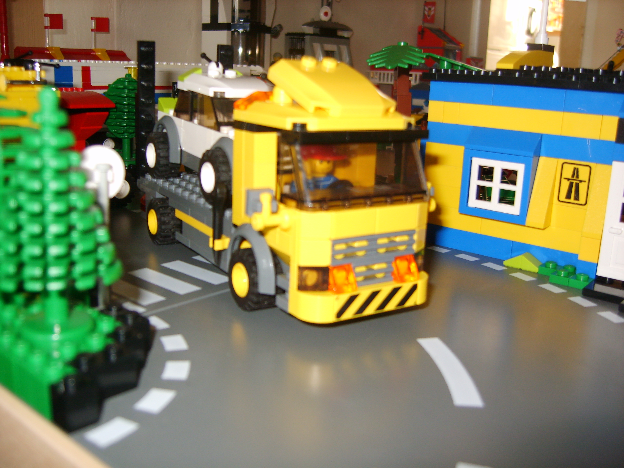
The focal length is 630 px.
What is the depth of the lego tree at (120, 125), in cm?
40.3
